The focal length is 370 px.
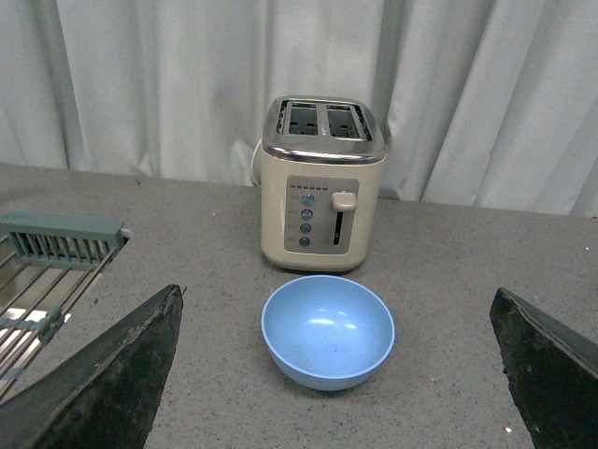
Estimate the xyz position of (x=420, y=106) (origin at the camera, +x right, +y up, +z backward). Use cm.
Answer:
(19.6, 20.0, -60.0)

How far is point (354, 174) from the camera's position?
1.398ft

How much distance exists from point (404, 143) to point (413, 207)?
129 millimetres

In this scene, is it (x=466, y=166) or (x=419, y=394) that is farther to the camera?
(x=466, y=166)

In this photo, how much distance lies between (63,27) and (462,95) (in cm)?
64.5

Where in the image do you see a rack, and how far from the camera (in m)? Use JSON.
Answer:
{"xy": [47, 247], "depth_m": 0.614}

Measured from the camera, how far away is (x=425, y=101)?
1.970ft

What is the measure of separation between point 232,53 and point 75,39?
253 mm

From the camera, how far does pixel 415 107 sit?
59.9 cm

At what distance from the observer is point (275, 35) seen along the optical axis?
23.23 inches

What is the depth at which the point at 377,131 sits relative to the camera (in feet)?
1.634

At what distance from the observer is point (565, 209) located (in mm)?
706

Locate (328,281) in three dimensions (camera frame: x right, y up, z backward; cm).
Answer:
(3.5, -6.0, -43.6)

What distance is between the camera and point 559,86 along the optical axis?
58.3 cm

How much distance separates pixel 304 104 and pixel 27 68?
0.494m

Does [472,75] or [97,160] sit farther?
[97,160]

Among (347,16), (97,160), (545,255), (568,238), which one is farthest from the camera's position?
(97,160)

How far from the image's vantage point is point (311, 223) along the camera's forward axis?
462 millimetres
